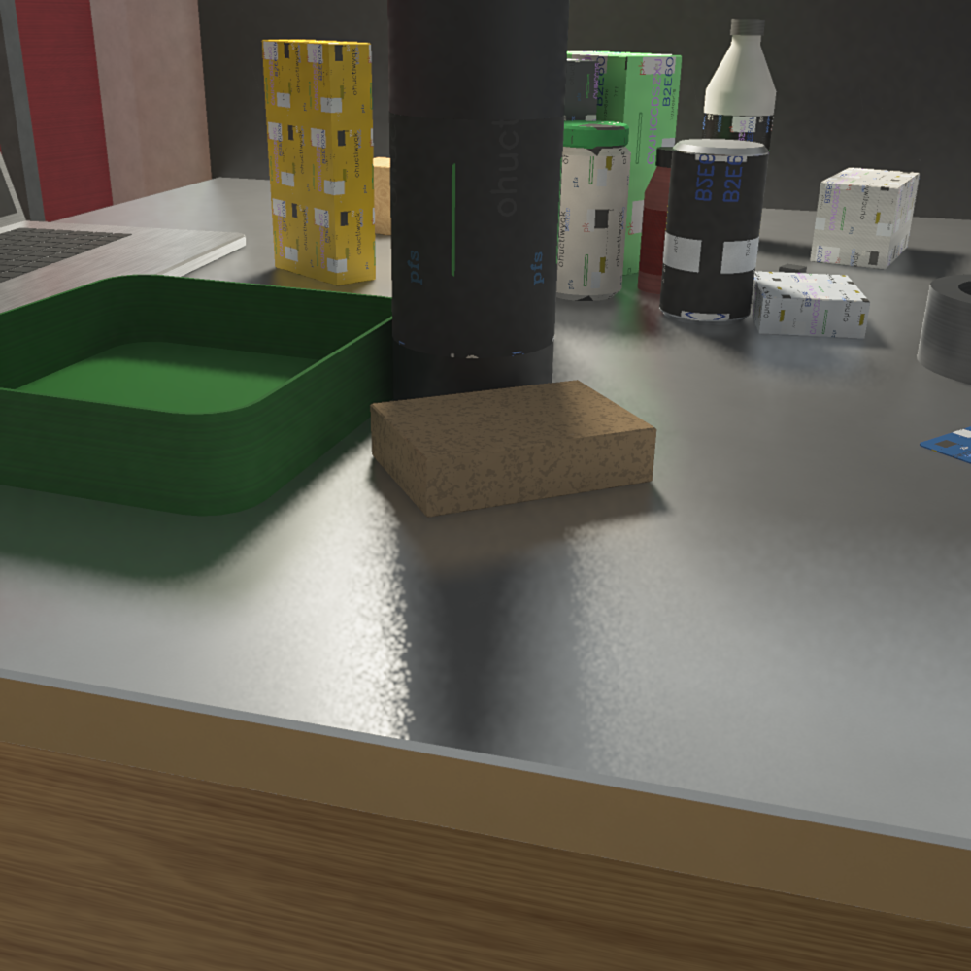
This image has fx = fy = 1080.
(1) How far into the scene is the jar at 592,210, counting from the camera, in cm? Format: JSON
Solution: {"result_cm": 80.3}
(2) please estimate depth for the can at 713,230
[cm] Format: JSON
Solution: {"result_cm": 74.5}
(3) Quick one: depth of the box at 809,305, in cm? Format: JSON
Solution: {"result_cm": 74.3}
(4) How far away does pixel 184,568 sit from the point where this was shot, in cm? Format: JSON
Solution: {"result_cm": 42.1}
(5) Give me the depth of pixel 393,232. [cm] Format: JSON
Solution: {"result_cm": 55.4}
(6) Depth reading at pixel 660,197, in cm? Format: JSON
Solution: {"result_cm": 83.4}
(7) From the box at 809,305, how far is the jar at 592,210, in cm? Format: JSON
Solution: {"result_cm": 17.4}
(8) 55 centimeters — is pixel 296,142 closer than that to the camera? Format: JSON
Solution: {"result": false}
